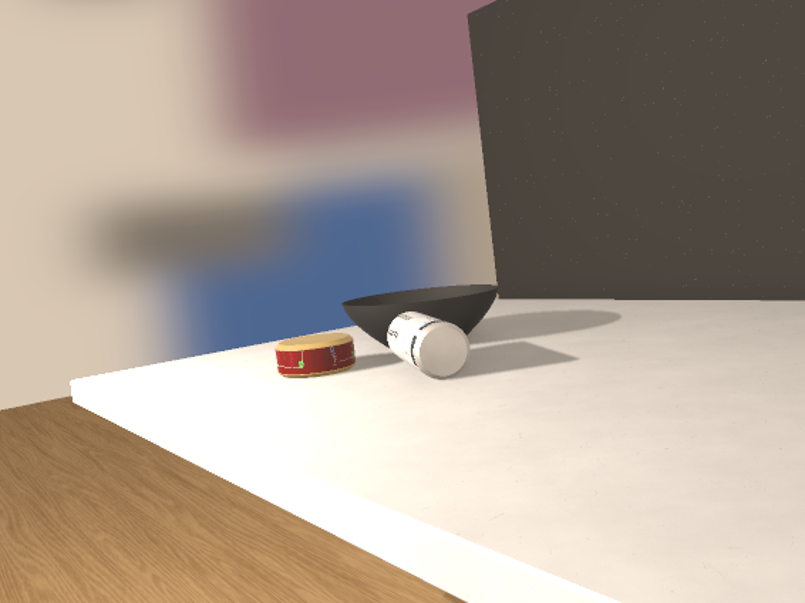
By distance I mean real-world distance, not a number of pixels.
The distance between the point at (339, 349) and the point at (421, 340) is 5 inches.
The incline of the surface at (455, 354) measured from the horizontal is 90 deg.
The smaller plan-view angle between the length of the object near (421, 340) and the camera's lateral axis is 78 deg.
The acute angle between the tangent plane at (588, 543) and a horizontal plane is 0 deg.
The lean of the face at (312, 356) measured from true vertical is 1 deg.
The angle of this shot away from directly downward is 85 deg.
